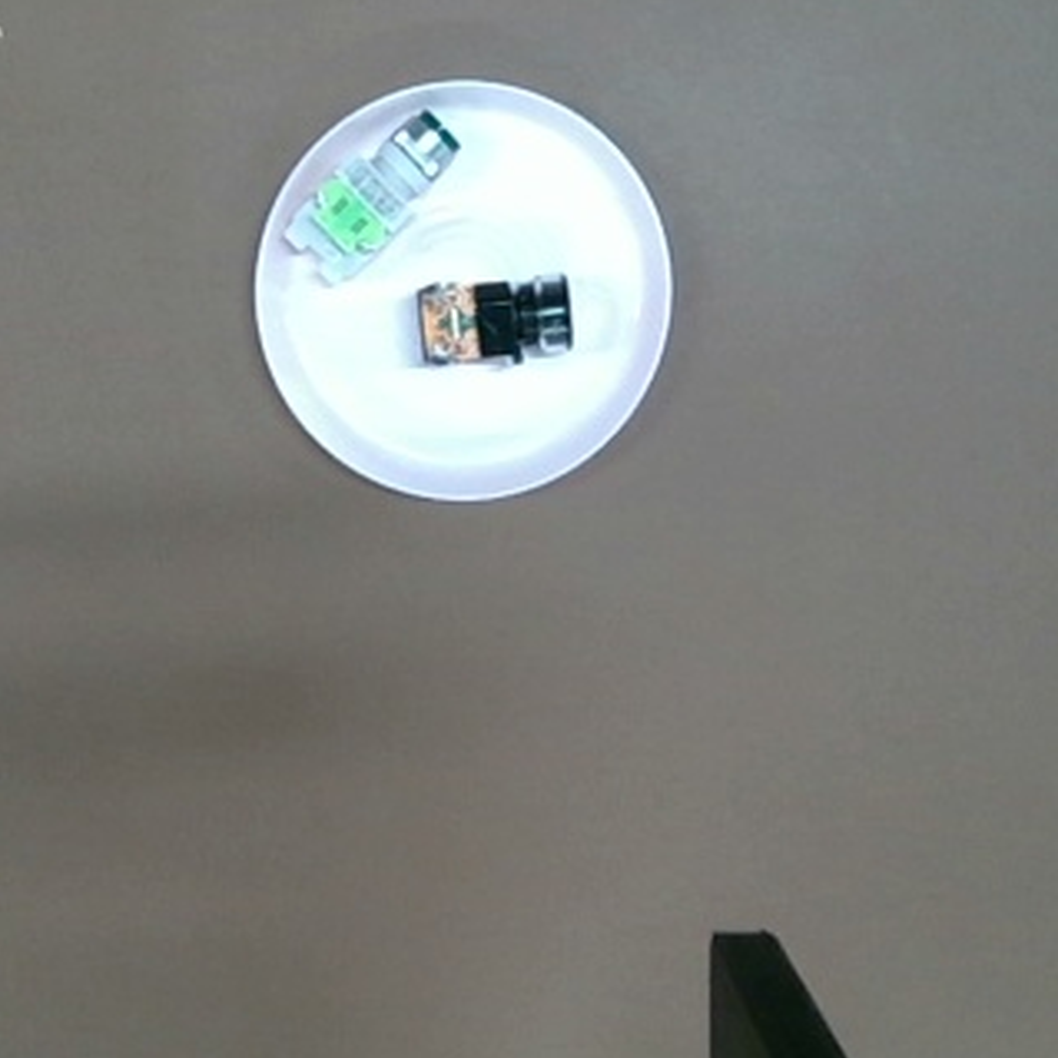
the pink plate span across	18.8 cm
the pink plate z distance from camera	59.2 cm
the pink plate located at (346, 402) distance from the orange switch located at (492, 320)	7.8 cm
depth at the orange switch	56.9 cm
